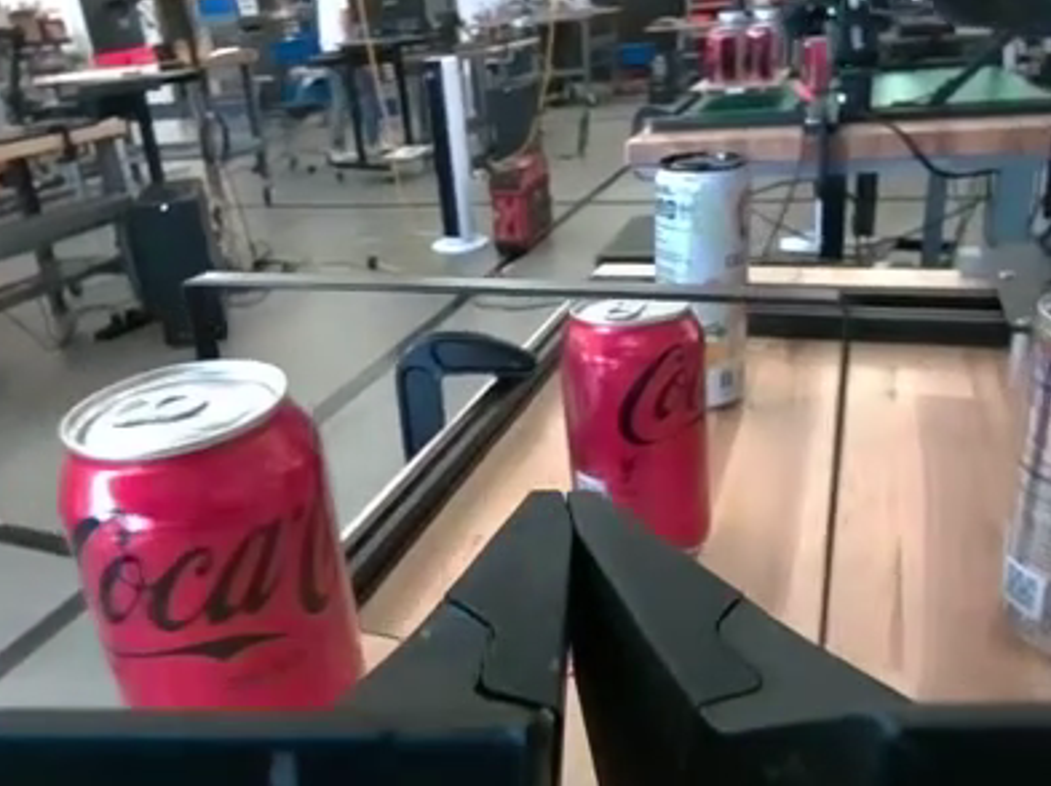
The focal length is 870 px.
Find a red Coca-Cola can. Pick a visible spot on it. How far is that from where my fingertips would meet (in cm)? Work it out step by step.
Where the fingertips would meet: pixel (570, 533), depth: about 11.0 cm
Red Coca-Cola can: pixel (196, 482), depth: about 19.3 cm
Forward = object depth - fingertip depth = 19.3 - 11.0 = 8.3 cm
Right of the fingertips: about -7.5 cm
Down from the fingertips: about 0.3 cm
Total distance = sqrt(forward^2 + right^2 + down^2) = sqrt(8.3^2 + (-7.5)^2 + 0.3^2) = 11.2 cm
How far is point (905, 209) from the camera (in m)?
3.453
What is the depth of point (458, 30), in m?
5.082
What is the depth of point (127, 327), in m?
3.719
